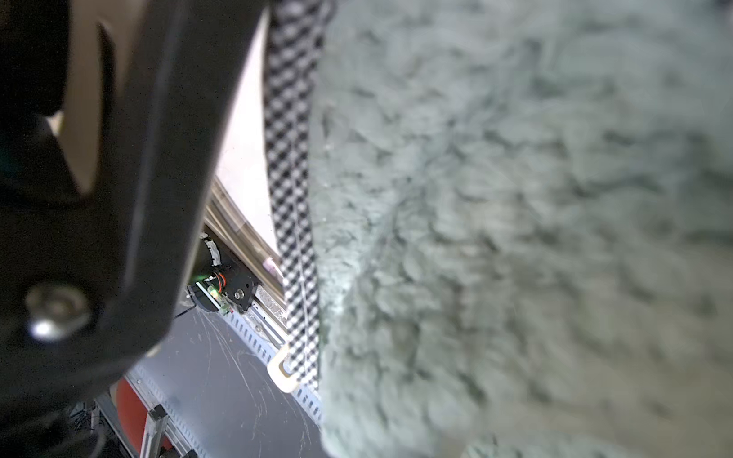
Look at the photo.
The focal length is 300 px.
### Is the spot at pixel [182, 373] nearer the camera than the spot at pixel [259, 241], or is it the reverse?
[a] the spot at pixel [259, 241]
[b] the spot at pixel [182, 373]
a

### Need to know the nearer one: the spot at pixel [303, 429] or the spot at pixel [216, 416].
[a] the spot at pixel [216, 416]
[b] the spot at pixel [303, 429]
b

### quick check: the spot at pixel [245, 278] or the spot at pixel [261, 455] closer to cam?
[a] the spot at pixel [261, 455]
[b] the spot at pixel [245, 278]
b

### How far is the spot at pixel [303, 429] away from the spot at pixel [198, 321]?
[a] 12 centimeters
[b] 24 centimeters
b

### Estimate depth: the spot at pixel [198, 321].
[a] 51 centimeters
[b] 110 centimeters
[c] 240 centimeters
a

